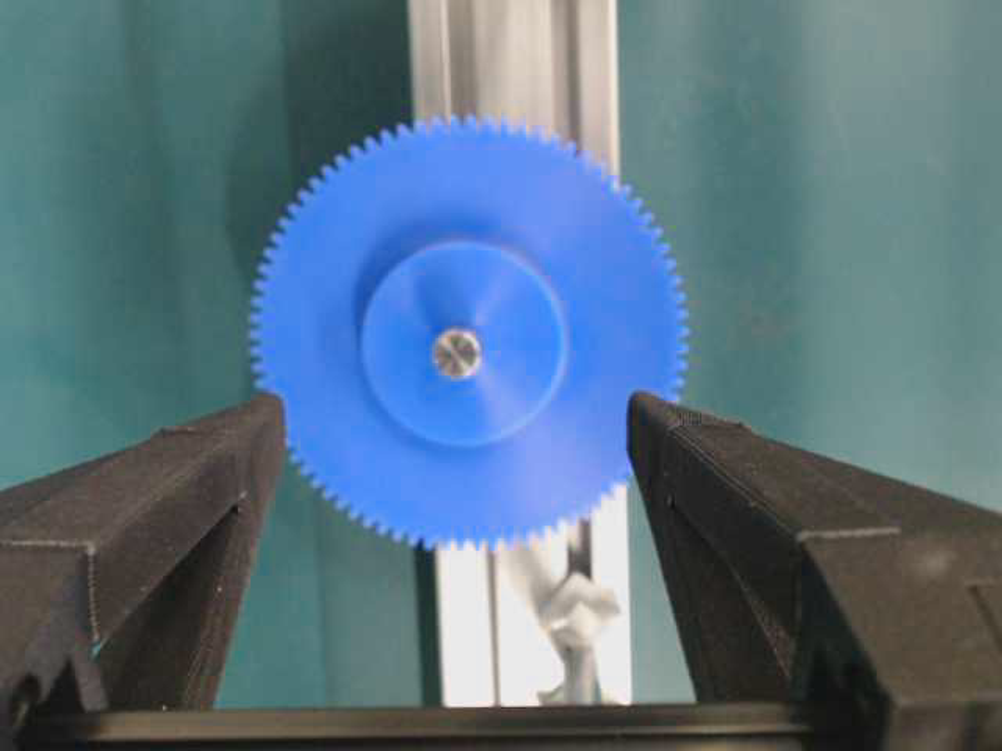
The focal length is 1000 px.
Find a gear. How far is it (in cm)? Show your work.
Pixel: (315, 346)
Edge pixels: (254, 338), (682, 327)
Size in pixels = √((682 − 254)² + (338 − 327)²) = 428 px
True size ≈ 12.0 cm
Depth = focal length × true size ÷ size in pixels = 1000 × 12.0 ÷ 428 = 28.0 cm
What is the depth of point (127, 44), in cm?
32.4
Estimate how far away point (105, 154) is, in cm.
33.0
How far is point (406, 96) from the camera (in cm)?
32.1
